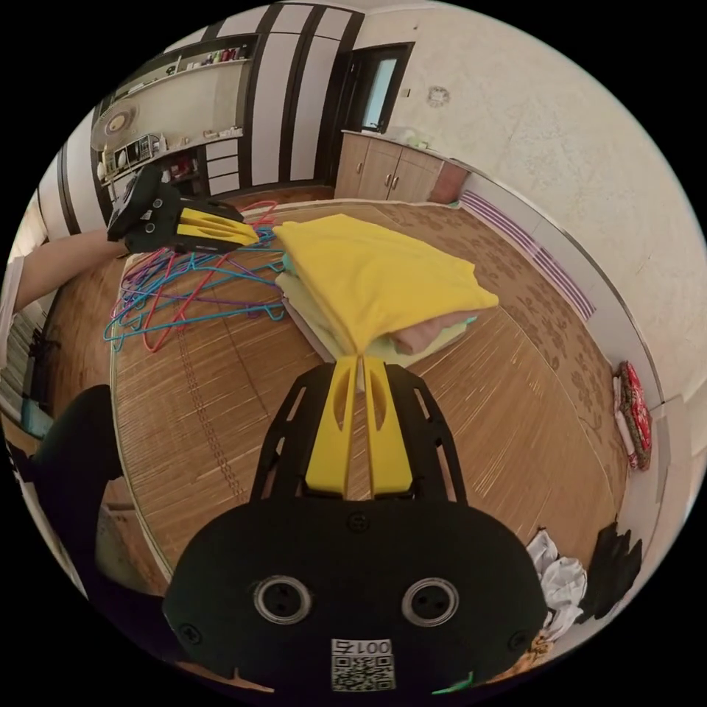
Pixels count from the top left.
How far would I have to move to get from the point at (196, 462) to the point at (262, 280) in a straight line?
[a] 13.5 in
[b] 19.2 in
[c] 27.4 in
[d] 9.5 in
[a]
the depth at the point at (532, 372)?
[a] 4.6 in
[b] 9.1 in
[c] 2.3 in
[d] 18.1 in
[d]
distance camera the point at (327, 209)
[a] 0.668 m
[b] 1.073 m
[a]
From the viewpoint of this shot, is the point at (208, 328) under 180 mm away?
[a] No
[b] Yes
[a]
